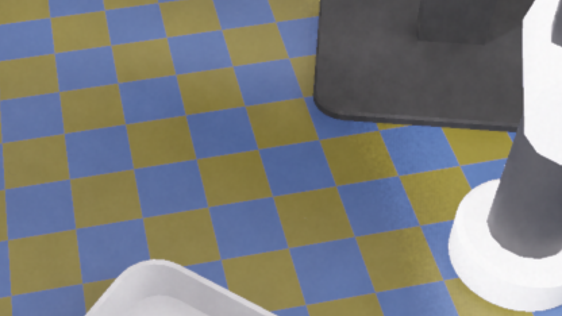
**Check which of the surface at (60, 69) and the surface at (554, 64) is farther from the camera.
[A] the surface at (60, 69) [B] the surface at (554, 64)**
A

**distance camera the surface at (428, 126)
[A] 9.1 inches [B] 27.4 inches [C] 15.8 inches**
B

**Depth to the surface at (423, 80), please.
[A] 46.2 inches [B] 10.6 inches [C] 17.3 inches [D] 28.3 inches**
D

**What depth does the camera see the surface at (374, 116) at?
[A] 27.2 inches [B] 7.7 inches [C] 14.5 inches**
A

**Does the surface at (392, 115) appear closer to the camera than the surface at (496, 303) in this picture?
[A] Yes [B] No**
B

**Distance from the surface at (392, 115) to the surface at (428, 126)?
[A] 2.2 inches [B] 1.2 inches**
B

